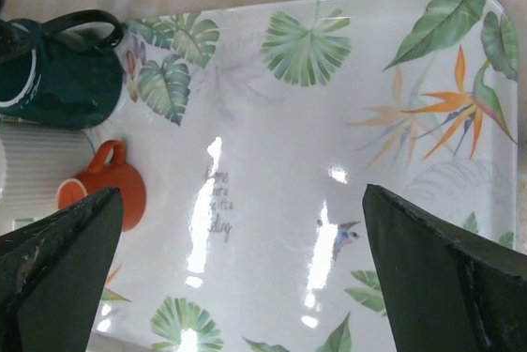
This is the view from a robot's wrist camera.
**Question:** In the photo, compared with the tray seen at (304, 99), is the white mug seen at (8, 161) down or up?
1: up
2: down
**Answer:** 2

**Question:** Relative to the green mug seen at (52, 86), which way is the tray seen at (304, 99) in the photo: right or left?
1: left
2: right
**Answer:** 2

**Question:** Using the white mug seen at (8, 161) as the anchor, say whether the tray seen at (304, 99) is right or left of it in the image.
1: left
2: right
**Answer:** 2

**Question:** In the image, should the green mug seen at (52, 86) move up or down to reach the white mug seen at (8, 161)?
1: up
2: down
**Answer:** 2

